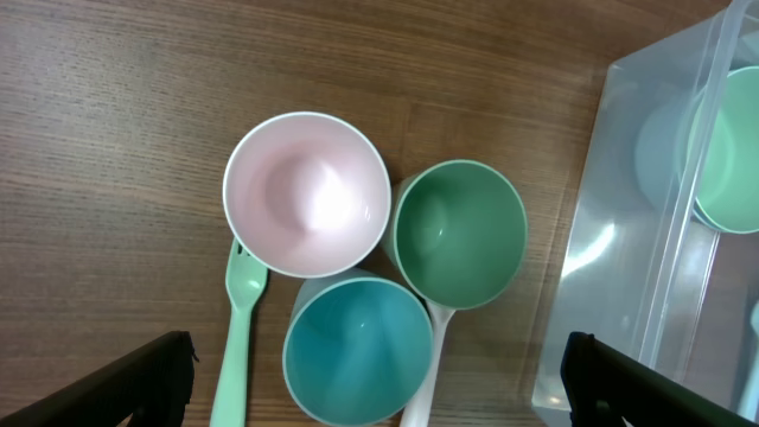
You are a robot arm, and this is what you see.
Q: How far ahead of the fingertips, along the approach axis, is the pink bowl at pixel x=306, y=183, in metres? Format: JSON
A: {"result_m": 0.167}
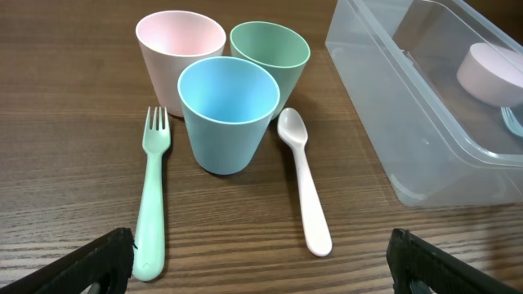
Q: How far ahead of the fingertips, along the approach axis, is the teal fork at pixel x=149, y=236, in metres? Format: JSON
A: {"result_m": 0.077}
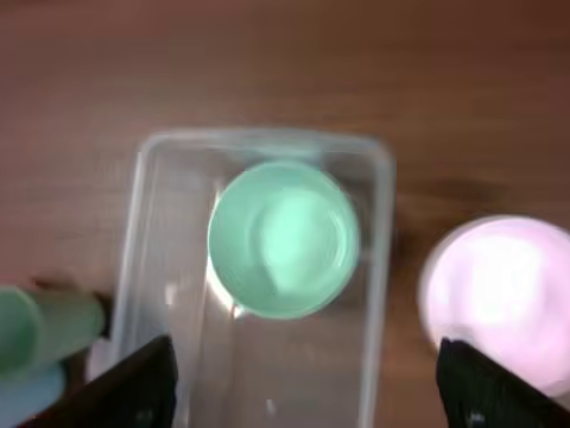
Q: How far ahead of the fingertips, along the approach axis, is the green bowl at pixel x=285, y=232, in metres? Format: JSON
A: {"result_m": 0.231}
